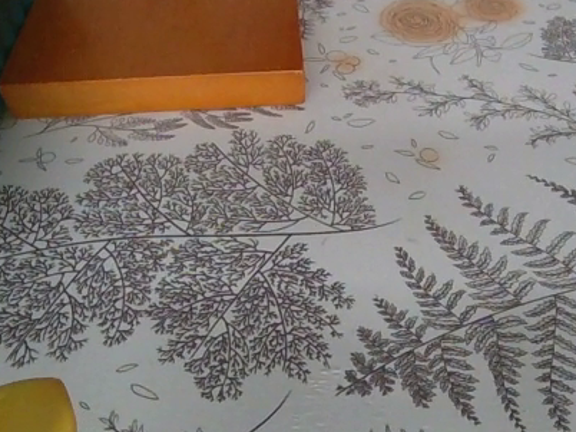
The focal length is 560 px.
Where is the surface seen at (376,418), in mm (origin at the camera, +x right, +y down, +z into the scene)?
(25, 57, 158)

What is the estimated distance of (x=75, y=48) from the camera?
0.238 metres

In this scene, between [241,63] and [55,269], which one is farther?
[241,63]

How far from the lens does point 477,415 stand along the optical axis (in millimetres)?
156

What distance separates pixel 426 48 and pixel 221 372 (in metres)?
0.176

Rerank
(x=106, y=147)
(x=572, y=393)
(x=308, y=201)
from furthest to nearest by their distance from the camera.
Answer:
1. (x=106, y=147)
2. (x=308, y=201)
3. (x=572, y=393)

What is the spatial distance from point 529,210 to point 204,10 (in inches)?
6.46

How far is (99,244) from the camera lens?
19.9 centimetres

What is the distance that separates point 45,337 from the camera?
7.04 inches

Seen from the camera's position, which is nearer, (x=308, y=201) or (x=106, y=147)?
(x=308, y=201)

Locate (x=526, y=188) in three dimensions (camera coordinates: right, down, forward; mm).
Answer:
(91, -10, 205)

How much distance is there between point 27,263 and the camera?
0.196m

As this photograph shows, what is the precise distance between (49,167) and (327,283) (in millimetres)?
117

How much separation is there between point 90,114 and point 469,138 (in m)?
0.156

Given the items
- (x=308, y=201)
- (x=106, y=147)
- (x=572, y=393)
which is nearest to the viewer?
(x=572, y=393)

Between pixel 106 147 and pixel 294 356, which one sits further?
pixel 106 147

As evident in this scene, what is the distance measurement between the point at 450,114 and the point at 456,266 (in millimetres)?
76

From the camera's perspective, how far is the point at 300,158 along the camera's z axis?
8.60 inches

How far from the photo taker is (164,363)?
172 mm

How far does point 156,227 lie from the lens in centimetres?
20.2

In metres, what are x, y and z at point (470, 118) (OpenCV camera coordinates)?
(0.077, -0.041, 0.229)

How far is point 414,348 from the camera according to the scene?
0.169 m
